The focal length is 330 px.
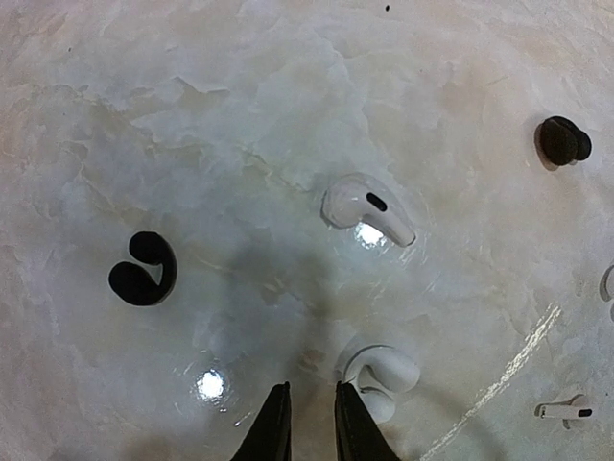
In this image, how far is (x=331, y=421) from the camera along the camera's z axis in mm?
106

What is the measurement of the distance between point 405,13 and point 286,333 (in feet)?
0.47

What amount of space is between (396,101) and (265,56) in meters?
0.06

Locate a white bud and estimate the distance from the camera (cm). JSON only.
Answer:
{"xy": [379, 375], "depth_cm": 10.7}

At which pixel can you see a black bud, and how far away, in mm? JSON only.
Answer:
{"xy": [144, 268], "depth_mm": 115}

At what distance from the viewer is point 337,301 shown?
0.11 metres

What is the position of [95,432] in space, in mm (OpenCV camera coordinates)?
(-99, 95, 109)

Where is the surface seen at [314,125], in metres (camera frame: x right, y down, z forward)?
(0.002, -0.039, 0.119)

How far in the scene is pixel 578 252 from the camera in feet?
0.35

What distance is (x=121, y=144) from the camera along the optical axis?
0.404 ft

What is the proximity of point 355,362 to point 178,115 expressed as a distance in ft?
0.39

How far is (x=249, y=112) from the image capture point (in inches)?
4.75

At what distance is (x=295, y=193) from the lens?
0.12 m

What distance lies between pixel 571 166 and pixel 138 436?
0.22 meters

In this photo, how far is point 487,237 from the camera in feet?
0.36

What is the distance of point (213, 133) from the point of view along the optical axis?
0.12 metres
